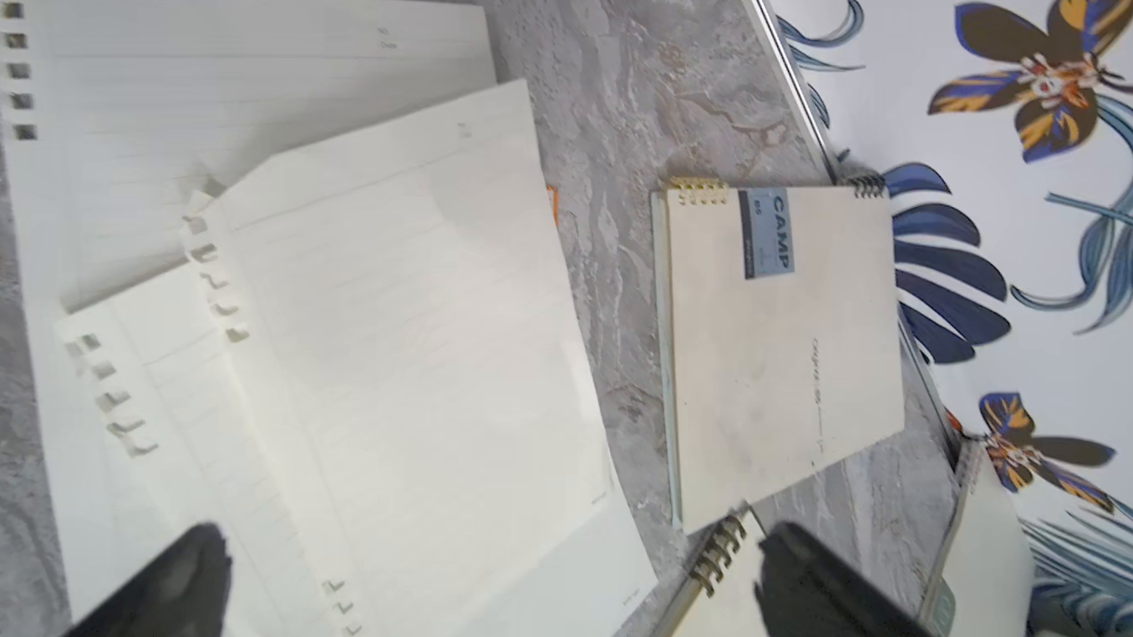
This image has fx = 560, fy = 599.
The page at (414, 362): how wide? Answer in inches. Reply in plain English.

Side to side, the width of the page at (414, 362) is about 6.1 in.

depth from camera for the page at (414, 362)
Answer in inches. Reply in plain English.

The z-distance from the camera to the page at (414, 362) is 9.5 in.

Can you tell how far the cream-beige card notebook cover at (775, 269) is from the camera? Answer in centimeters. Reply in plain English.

In camera coordinates, the cream-beige card notebook cover at (775, 269) has a depth of 37.9 cm.

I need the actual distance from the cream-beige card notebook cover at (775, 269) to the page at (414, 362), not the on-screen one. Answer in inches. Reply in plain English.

The straight-line distance between the cream-beige card notebook cover at (775, 269) and the page at (414, 362) is 10.4 in.

